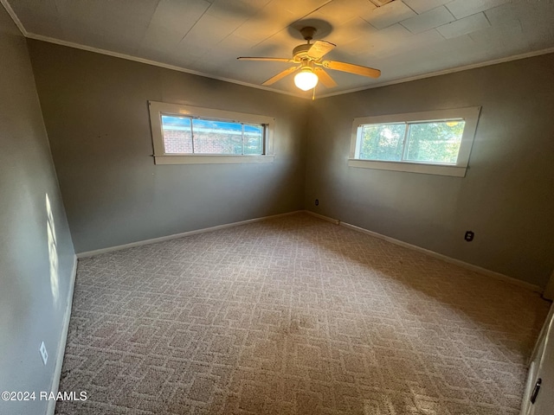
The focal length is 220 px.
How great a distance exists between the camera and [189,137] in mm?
3414

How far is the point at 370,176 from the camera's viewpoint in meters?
3.83

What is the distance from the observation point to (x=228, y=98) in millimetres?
3584

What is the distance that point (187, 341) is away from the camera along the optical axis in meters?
1.69

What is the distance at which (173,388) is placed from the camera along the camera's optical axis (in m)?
1.37

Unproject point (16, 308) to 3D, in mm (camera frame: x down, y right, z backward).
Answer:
(478, -1232, -1054)

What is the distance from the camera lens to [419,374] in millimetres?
1507

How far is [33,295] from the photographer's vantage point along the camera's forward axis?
4.18 ft

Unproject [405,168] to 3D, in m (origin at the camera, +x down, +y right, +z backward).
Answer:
(-0.59, 1.93, -3.34)

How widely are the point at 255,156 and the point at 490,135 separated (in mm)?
3256

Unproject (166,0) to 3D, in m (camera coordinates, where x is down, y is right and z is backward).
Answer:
(-1.49, -0.79, -1.60)

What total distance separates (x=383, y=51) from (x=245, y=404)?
3230mm

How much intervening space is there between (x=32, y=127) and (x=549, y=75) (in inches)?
190

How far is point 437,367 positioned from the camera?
61.6 inches

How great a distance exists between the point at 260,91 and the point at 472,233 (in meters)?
3.81

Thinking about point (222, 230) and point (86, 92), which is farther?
point (222, 230)

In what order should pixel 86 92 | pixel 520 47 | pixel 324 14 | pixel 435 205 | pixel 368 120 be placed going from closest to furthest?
1. pixel 324 14
2. pixel 520 47
3. pixel 86 92
4. pixel 435 205
5. pixel 368 120

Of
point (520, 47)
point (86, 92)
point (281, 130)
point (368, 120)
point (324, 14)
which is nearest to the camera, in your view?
point (324, 14)

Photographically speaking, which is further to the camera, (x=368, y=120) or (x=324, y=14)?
(x=368, y=120)

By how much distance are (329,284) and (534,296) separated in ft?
7.10

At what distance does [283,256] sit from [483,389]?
2141 millimetres

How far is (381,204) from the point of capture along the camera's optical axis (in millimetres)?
3744

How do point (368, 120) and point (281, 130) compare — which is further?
point (281, 130)
